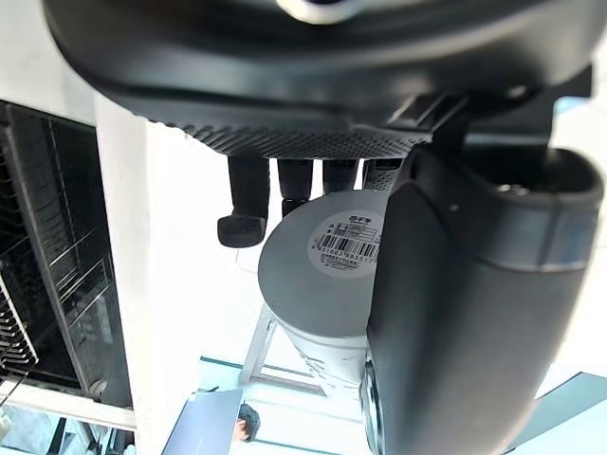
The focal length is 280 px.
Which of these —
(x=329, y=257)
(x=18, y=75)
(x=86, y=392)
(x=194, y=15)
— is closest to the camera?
(x=194, y=15)

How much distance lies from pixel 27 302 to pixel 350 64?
58.0 cm

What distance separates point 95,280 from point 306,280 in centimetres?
38.1

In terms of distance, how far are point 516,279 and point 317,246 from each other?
7.2 centimetres

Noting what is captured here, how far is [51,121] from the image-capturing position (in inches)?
9.56

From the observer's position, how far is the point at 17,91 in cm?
23.0

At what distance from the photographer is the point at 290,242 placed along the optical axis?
0.364ft

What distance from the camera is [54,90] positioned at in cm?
22.6

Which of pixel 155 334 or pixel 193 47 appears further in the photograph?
pixel 155 334

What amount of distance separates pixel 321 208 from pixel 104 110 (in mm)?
198

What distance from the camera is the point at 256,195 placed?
0.13 m

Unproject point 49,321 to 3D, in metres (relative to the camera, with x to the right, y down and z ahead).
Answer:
(-0.409, 0.125, 0.427)

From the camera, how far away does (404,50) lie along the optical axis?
3.9 cm

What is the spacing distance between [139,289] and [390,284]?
0.33 metres

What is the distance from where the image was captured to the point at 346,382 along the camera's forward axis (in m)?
0.11

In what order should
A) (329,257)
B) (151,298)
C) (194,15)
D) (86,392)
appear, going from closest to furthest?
1. (194,15)
2. (329,257)
3. (151,298)
4. (86,392)

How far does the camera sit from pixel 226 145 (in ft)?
0.31

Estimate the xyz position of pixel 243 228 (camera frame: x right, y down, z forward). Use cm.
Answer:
(-3.3, -0.5, 12.7)

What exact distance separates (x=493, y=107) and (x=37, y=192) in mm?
398

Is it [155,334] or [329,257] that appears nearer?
[329,257]

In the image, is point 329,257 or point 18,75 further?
point 18,75

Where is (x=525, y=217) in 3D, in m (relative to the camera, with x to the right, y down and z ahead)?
(0.027, -0.003, 0.036)

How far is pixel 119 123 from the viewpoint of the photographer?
0.683 feet
